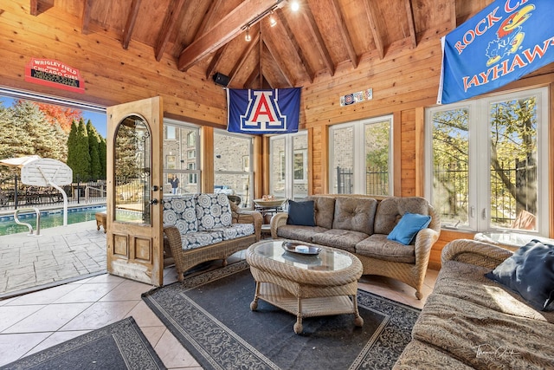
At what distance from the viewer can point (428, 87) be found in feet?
11.4

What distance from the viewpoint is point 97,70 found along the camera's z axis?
3.22 meters

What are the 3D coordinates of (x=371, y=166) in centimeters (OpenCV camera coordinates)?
(161, -31, 418)

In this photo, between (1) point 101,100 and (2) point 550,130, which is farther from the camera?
(1) point 101,100

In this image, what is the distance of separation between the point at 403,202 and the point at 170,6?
421 centimetres

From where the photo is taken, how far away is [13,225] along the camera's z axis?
657 centimetres

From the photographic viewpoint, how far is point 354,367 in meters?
1.56

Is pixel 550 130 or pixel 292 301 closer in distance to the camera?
pixel 292 301

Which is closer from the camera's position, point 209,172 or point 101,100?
point 101,100

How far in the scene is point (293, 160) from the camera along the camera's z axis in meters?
5.28

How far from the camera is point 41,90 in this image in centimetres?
281

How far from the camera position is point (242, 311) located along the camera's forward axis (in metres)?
2.23

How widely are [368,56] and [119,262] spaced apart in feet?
15.6

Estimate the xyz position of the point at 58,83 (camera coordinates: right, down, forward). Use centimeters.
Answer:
(-259, -120, 291)

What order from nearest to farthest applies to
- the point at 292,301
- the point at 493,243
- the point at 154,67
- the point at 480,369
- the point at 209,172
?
the point at 480,369
the point at 292,301
the point at 493,243
the point at 154,67
the point at 209,172

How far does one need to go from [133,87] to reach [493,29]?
447 centimetres

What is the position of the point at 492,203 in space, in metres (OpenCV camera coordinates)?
(2.73, 0.23, 3.11)

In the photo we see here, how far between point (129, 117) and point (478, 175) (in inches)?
177

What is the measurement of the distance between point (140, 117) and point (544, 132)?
4621mm

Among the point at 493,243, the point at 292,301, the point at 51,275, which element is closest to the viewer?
the point at 292,301

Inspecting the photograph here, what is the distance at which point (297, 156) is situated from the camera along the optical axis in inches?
206

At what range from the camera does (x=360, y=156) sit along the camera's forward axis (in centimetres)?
429

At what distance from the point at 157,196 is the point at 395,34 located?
4.06m
